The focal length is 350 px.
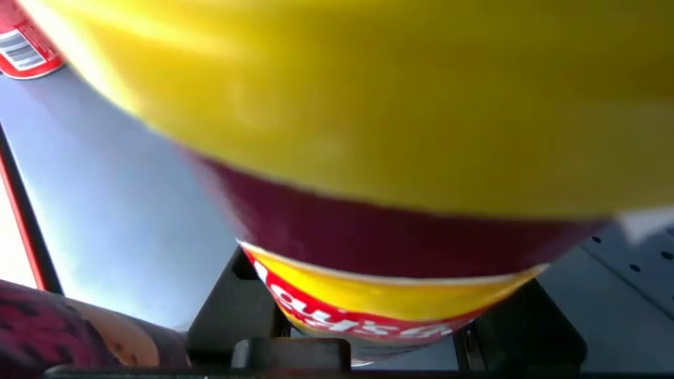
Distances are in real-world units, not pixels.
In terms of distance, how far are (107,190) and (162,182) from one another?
4.1cm

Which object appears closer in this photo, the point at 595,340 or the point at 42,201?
the point at 595,340

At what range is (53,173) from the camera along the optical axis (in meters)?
0.271

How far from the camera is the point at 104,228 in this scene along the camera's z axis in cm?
24.6

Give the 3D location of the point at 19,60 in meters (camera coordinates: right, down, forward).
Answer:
(-0.285, -0.119, 0.312)

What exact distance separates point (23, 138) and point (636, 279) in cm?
46.7

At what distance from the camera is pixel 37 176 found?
26.9 cm

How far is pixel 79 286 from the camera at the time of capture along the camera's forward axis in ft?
0.734

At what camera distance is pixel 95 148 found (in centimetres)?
28.4

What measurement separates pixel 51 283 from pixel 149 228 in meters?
0.066

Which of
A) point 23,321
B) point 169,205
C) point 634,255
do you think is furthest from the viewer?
point 169,205

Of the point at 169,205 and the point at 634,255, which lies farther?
the point at 169,205

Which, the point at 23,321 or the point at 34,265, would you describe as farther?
the point at 34,265

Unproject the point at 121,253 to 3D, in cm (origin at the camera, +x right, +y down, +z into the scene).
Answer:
(-14.5, 4.2, 23.6)

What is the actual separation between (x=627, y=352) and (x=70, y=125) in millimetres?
439

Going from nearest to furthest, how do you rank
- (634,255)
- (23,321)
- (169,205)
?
(23,321) → (634,255) → (169,205)

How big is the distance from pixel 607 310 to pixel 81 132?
0.413 metres

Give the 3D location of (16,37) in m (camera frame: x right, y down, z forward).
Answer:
(-0.275, -0.134, 0.299)

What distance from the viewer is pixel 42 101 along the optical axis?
0.313 metres

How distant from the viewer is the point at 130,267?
230mm

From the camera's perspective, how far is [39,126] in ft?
0.972

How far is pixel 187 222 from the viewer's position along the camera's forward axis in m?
0.248

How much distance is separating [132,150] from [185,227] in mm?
94
